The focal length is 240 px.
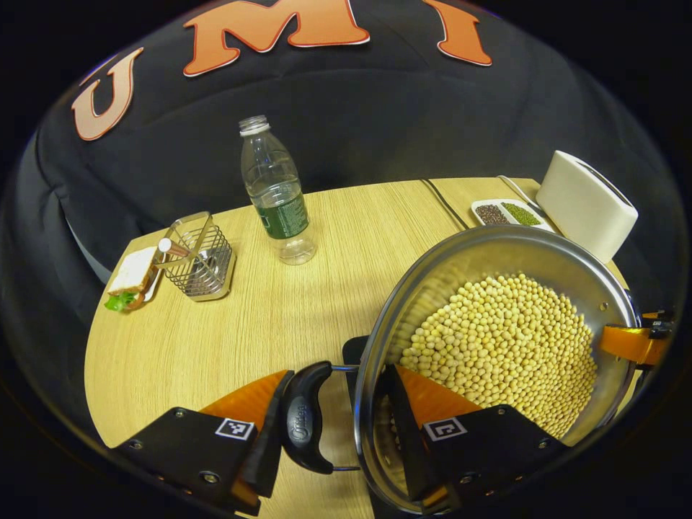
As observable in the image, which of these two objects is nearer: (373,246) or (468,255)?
(468,255)

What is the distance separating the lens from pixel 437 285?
0.17 m

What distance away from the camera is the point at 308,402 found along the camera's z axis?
10.0 cm

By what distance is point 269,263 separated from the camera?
354 millimetres

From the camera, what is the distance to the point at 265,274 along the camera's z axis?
33.9cm

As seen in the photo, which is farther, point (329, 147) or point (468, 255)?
point (329, 147)

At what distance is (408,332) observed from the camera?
6.59 inches

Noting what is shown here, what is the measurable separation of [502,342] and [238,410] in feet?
0.65

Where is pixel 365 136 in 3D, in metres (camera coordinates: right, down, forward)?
(0.046, -0.301, 0.433)

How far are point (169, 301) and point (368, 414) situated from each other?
38.7 centimetres

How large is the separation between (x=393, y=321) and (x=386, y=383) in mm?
45

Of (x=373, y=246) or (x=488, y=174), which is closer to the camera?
(x=373, y=246)

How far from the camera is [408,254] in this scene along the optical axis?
1.087 ft

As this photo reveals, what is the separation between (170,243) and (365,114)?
0.43 meters

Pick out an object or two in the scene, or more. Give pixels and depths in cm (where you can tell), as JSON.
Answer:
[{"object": "water bottle", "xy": [277, 194]}, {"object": "sandwich", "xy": [128, 277]}, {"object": "steel pot", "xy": [424, 287], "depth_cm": 16.6}, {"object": "wire basket", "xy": [196, 256]}]

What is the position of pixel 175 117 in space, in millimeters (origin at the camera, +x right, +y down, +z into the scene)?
(-385, -377, 319)

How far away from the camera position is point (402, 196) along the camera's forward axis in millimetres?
449

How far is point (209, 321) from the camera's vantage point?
0.28m
